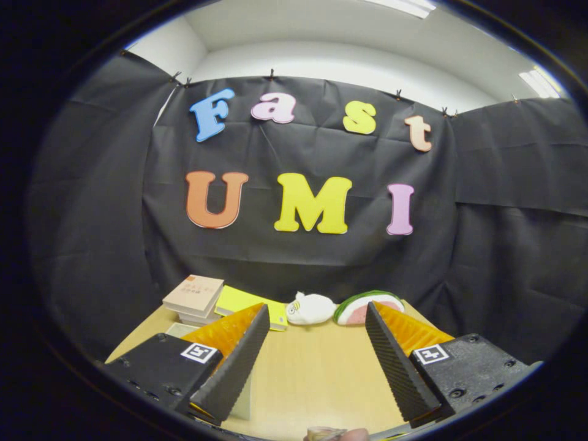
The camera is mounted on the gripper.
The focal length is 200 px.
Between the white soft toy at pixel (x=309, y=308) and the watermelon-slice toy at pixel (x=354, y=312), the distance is 17.4cm.
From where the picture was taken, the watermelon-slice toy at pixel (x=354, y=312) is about 63.4cm away.
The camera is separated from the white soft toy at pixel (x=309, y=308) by 64.4cm.
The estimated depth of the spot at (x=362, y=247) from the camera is 92.7cm.
